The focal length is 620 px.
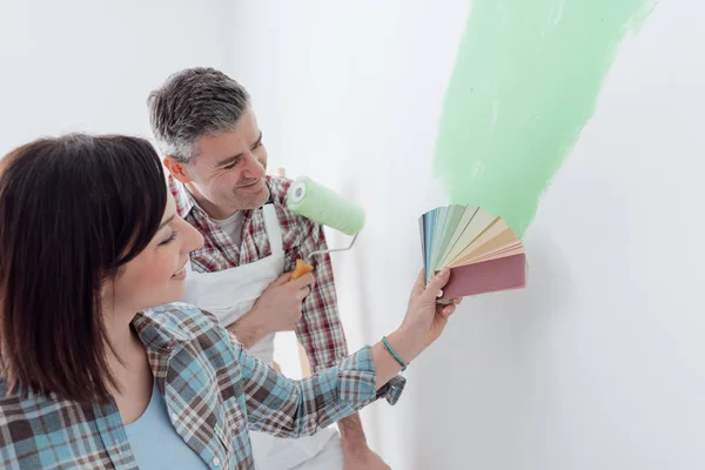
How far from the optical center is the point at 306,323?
51.8 inches

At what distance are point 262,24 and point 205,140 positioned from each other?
3.46ft

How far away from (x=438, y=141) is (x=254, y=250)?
439 millimetres

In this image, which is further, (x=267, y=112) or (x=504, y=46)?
(x=267, y=112)

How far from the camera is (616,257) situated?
2.38 ft

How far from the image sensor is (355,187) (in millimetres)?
1394

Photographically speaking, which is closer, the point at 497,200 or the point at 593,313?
the point at 593,313

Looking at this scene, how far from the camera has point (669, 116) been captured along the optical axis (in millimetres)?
652

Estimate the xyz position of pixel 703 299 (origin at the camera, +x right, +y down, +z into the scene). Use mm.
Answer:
(352, 64, 626)

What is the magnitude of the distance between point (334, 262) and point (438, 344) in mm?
544

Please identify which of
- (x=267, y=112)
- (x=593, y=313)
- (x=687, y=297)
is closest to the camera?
(x=687, y=297)

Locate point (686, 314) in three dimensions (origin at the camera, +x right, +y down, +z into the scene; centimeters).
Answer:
(35, 8, 65)

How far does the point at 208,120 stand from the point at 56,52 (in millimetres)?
1496

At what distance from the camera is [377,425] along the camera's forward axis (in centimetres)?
139

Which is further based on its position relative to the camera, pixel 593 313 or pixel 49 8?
pixel 49 8

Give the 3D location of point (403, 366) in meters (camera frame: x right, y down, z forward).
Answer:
(0.08, 0.20, 0.98)

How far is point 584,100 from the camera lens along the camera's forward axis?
0.75m

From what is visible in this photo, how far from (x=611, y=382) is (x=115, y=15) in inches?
86.9

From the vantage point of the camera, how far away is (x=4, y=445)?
665mm

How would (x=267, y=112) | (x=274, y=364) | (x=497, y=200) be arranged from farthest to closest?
(x=267, y=112) > (x=274, y=364) > (x=497, y=200)

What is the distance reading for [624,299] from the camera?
72 centimetres

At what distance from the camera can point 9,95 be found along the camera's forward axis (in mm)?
2215

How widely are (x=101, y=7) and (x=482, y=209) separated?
1.99m
